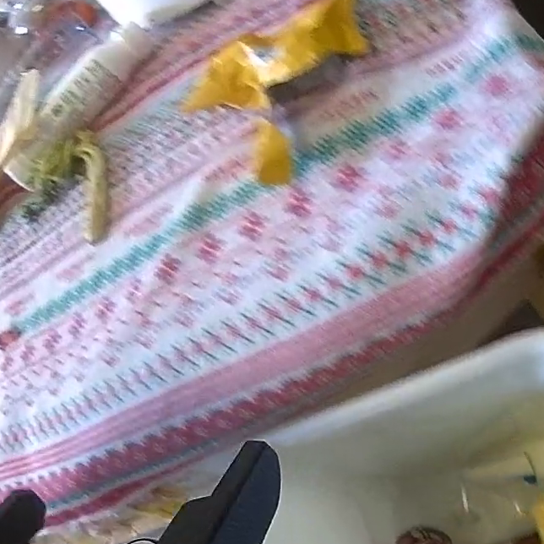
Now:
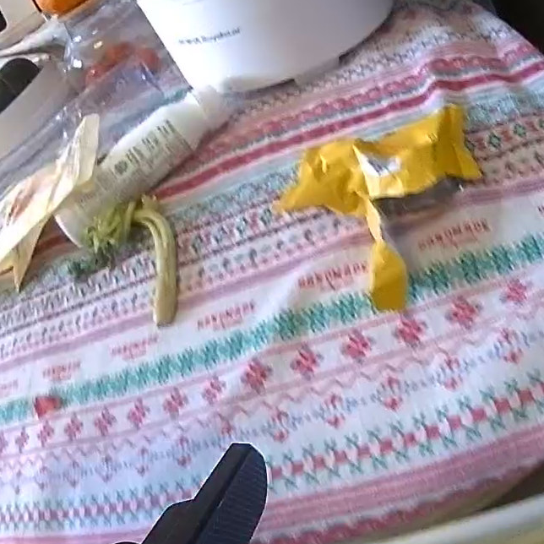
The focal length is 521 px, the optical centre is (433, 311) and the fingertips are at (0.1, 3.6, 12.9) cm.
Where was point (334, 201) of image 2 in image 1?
[230, 96]
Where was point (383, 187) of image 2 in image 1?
[271, 74]
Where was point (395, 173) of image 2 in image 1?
[279, 59]
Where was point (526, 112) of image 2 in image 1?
out of view
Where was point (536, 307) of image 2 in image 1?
[413, 159]
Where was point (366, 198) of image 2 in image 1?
[257, 88]
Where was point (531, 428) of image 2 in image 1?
[411, 282]
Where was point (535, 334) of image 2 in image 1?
[411, 186]
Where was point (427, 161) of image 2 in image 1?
[307, 42]
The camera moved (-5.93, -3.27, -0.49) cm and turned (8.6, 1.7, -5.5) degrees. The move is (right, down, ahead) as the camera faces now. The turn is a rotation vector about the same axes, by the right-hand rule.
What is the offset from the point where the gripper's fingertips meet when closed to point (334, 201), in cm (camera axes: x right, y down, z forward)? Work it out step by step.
Same point in image 1: (230, 96)
Lens distortion: too large to triangulate
Estimated depth ≈ 28.3 cm
Right of the camera ≈ -5.5 cm
Down from the camera ≈ -6.2 cm
From the fingertips = (right, down, depth) - fingertips = (-5.5, -6.2, 28.3) - (0.1, 3.6, 12.9) = (-5.6, -9.8, 15.4) cm
If I closed now, would that point be between the fingertips? no
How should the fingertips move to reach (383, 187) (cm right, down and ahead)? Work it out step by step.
Same point in image 1: (271, 74)
Lens distortion: too large to triangulate
Estimated depth ≈ 27.4 cm
Right of the camera ≈ -2.7 cm
Down from the camera ≈ -6.7 cm
From the fingertips = (right, down, depth) - fingertips = (-2.7, -6.7, 27.4) - (0.1, 3.6, 12.9) = (-2.8, -10.3, 14.5) cm
If I closed now, would that point be between the fingertips? no
